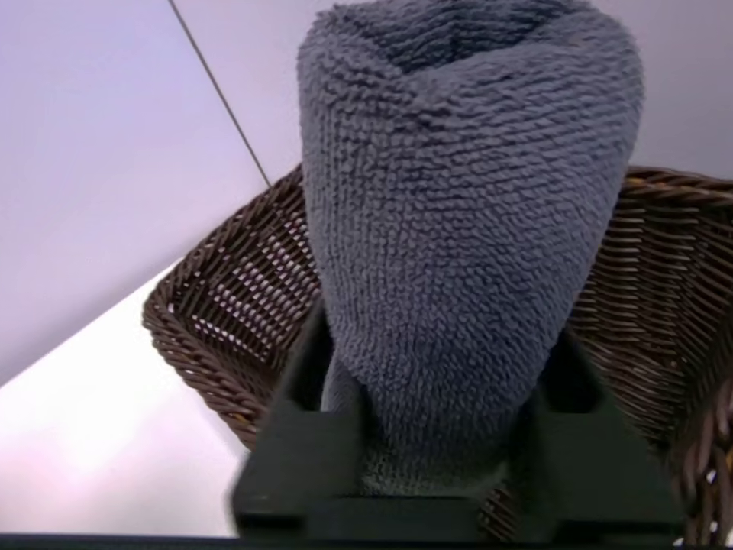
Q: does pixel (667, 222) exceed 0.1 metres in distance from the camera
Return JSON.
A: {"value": true}
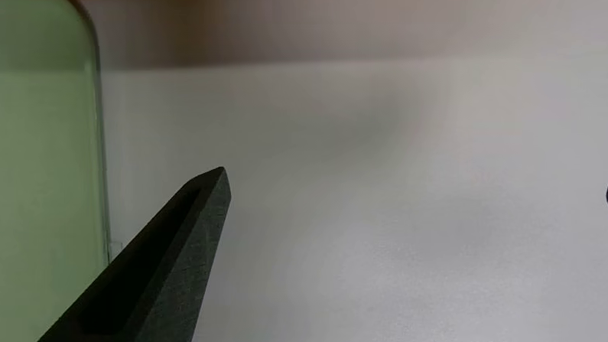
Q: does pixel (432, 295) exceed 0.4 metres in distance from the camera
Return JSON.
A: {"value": false}
